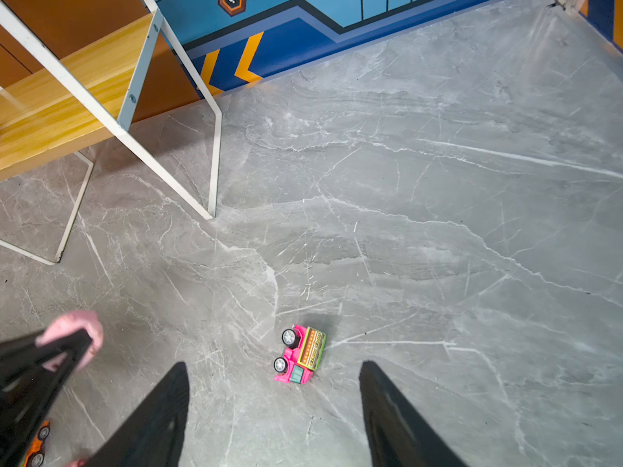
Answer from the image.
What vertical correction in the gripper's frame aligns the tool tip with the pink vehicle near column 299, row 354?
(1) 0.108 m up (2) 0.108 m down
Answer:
(2) 0.108 m down
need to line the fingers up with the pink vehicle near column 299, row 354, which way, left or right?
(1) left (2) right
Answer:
(2) right
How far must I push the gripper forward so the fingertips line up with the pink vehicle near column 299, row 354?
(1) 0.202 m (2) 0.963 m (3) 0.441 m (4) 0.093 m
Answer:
(4) 0.093 m
